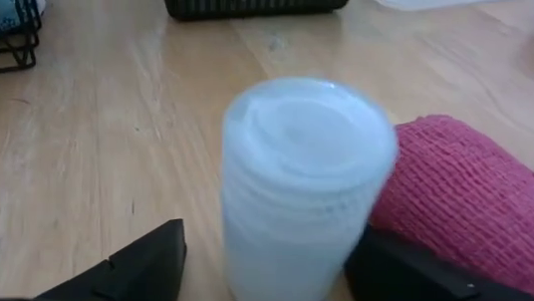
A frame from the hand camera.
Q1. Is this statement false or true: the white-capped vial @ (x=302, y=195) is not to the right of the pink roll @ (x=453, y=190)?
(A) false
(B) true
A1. (B)

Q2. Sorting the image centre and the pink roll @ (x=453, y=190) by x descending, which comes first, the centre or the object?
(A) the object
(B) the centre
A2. (A)

